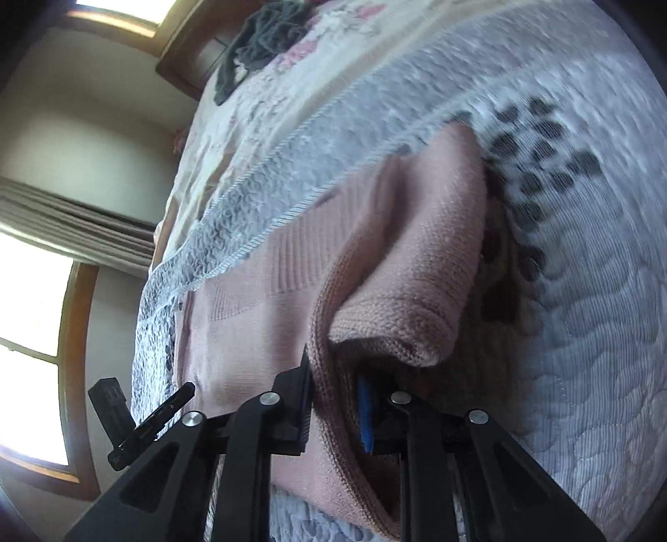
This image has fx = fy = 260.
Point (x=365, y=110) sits 24.5 centimetres from the camera.
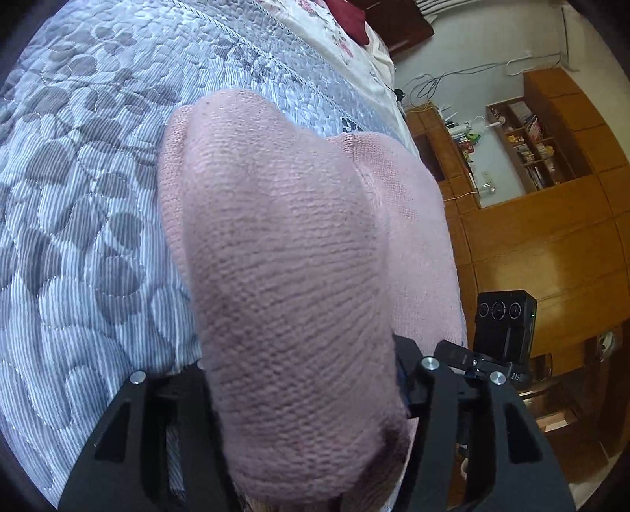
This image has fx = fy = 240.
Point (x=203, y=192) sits 6.6 centimetres from the camera.
